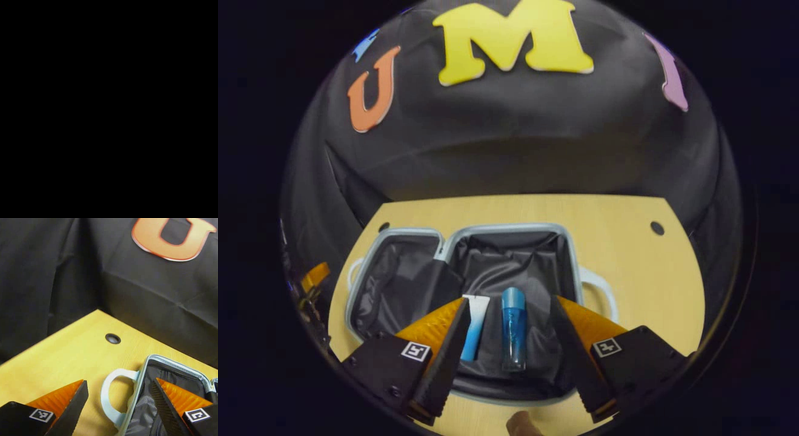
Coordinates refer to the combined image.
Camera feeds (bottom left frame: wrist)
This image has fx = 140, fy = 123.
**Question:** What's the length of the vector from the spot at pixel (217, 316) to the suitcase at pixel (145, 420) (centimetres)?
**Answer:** 45.0 cm

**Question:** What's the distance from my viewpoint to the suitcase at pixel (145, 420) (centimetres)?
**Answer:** 16.9 cm

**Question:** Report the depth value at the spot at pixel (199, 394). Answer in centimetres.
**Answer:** 23.8 cm

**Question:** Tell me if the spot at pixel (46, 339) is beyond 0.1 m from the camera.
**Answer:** yes

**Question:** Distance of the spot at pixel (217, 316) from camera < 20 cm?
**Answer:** no

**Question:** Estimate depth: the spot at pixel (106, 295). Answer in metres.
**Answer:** 0.511 m

